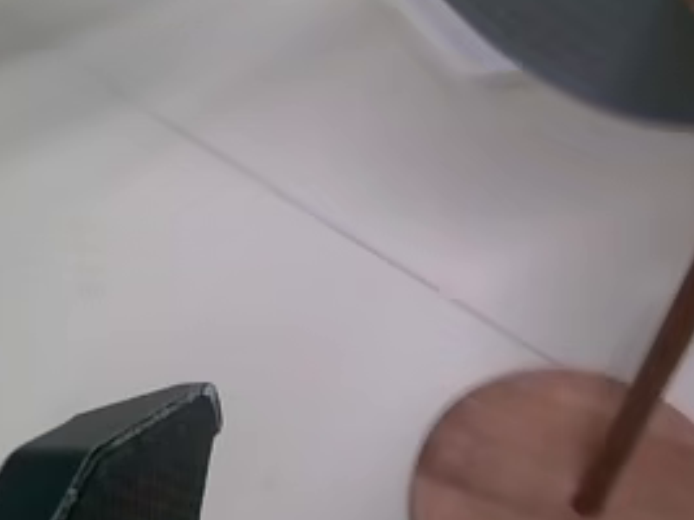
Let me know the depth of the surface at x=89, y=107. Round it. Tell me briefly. About 51cm.
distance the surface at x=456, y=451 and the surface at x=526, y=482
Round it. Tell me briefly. About 3cm.
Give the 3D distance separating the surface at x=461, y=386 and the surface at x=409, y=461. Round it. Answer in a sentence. My estimate is 4cm.
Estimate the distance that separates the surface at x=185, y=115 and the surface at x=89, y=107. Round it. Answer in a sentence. The distance is about 5cm.
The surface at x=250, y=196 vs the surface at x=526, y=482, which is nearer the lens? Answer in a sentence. Pretty sure it's the surface at x=526, y=482.
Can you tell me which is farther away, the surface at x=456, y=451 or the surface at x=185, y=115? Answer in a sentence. The more distant is the surface at x=185, y=115.
